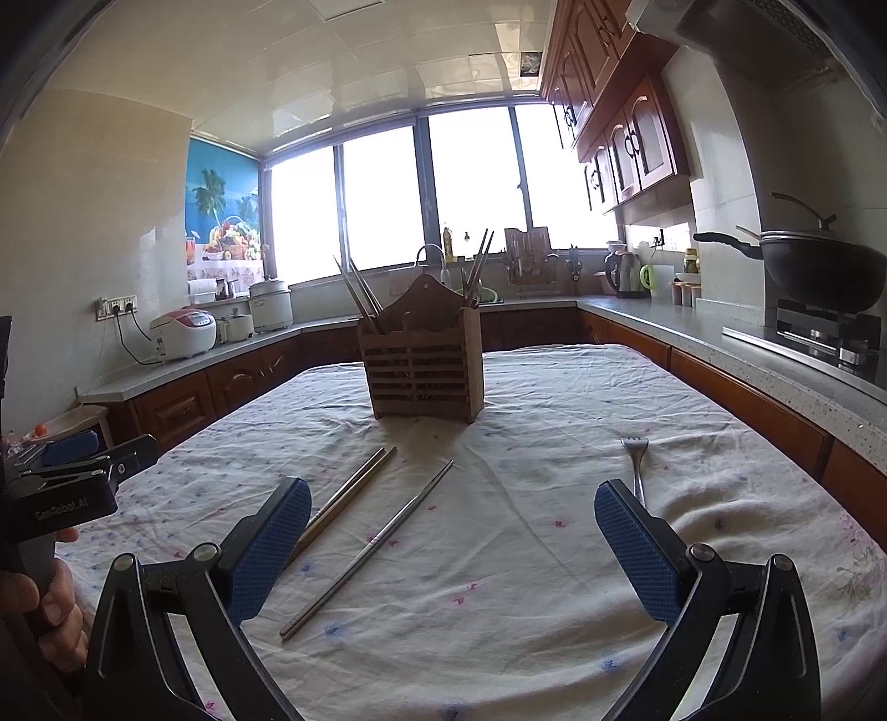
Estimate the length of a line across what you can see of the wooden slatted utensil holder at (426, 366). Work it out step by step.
Physical span ≈ 18.9 cm
Edge pixels: (416, 277), (423, 415)
Span in pixels = √((423 - 416)² + (415 - 277)²) = 138 px
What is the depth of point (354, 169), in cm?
214.5
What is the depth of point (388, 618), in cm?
15.3
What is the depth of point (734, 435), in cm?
26.4
